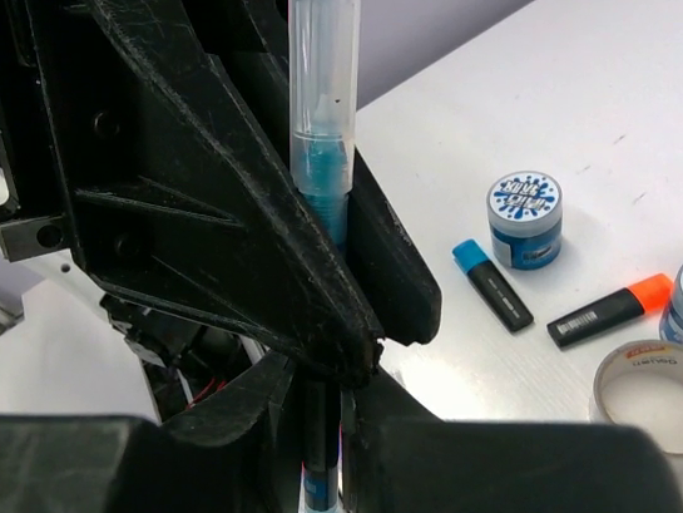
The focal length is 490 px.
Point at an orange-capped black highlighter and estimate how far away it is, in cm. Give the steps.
Position in the image: (612, 310)
Edge pixels: (606, 296), (618, 325)
Apparent size = √((618 - 606)² + (325 - 296)²) = 31 px
True size ≈ 2.5 cm
Distance from the camera = focal length · true size / apparent size = 490 · 2.5 / 31 = 39.5 cm
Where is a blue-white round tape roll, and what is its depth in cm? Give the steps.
Position in the image: (523, 217)
Edge pixels: (524, 171), (524, 269)
Apparent size = 269 - 171 = 98 px
True size ≈ 9.0 cm
Distance from the camera = focal length · true size / apparent size = 490 · 9.0 / 98 = 45.0 cm
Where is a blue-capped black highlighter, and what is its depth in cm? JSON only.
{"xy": [491, 285], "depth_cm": 45.4}
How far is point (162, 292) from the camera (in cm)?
11.3
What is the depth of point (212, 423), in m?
0.074
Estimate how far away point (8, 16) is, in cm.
10.6
